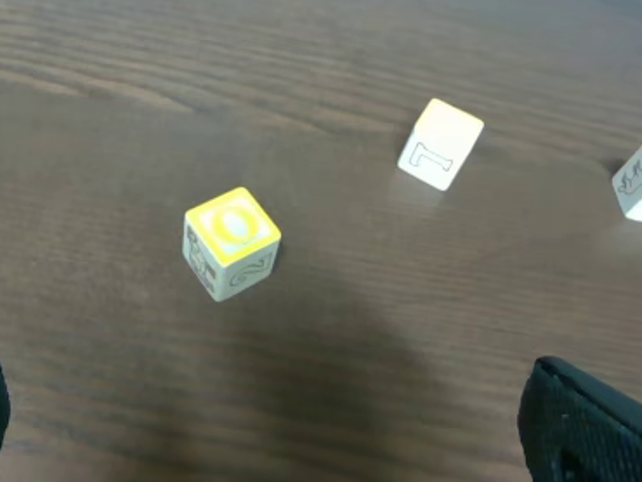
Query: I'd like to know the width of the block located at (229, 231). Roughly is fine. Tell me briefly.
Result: Best guess: 4 cm.
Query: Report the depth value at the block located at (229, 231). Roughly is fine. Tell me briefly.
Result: Roughly 23 cm.
